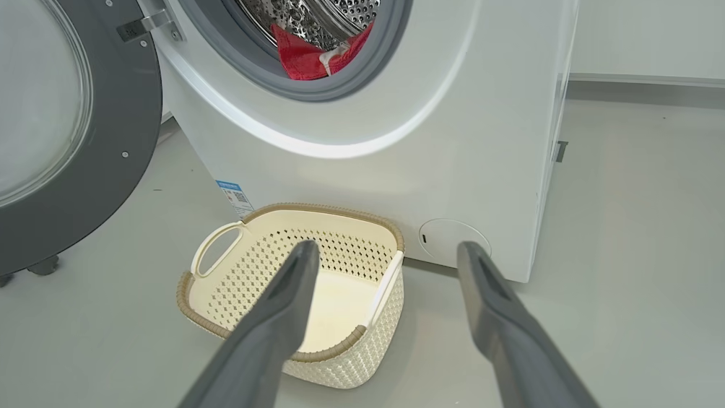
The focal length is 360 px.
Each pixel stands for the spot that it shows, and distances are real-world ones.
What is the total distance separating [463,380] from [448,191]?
0.258 m

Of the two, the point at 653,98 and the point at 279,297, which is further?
the point at 653,98

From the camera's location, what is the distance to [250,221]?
0.589 m

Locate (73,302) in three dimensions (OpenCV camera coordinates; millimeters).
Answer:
(-611, 207, 741)

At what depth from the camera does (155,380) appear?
0.557 meters

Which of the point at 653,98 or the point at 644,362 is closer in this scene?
the point at 644,362

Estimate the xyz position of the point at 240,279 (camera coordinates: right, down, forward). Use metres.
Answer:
(-0.197, 0.122, 0.576)

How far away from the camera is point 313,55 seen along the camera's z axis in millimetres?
533

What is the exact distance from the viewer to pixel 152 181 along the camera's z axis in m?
1.102

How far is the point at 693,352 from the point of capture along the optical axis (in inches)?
16.72

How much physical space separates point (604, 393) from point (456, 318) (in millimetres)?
211

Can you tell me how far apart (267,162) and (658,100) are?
94.8 cm

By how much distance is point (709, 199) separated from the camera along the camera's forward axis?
615 millimetres

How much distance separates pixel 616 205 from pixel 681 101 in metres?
0.446

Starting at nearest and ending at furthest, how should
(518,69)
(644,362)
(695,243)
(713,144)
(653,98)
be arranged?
(518,69) → (644,362) → (695,243) → (713,144) → (653,98)

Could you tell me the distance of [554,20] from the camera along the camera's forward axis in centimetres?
31.5

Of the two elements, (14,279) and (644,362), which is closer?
(644,362)

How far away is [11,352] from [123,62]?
0.625 m

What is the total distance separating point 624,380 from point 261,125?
0.618m

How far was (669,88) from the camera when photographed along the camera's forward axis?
91.9 cm

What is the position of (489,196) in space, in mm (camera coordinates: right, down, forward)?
(161, -11, 458)

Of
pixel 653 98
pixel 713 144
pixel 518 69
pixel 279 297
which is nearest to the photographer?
pixel 279 297

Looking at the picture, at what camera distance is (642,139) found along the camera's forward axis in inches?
30.87
